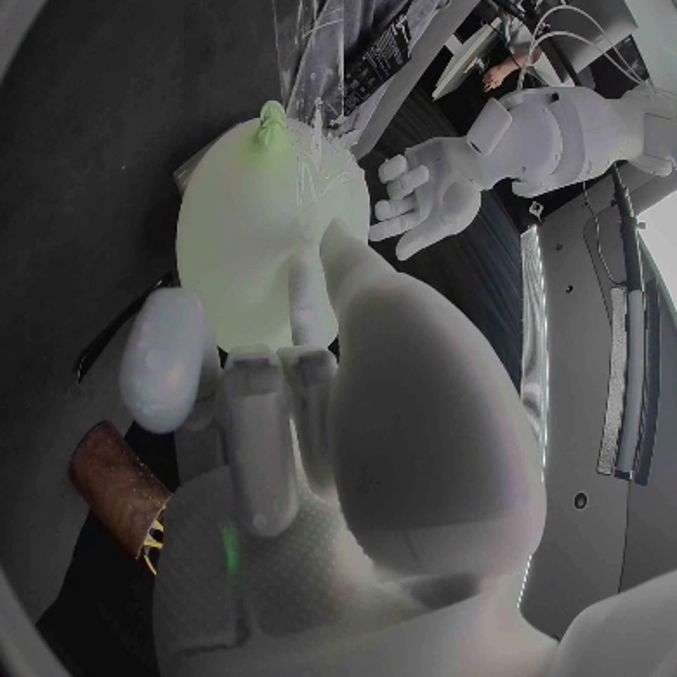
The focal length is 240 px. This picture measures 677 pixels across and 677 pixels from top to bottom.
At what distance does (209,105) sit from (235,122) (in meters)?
0.032

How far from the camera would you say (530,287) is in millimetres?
1393

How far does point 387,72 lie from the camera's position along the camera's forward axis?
221 millimetres

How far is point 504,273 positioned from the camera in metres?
1.359

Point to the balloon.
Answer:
(250, 240)

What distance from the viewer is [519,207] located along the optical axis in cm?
163.2

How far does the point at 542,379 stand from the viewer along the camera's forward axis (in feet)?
3.353

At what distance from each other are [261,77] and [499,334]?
146.9 cm

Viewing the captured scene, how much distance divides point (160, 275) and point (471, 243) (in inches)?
59.73

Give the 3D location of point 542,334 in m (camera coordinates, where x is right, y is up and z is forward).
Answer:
(1.310, 0.005, 1.150)

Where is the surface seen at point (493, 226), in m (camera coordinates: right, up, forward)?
(1.184, 0.681, 1.456)

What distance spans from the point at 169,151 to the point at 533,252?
230.7 cm

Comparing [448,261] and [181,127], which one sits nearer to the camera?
[181,127]

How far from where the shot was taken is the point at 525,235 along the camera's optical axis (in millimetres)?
1679

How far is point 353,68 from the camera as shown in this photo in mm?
188

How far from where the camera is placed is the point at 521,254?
5.272 feet
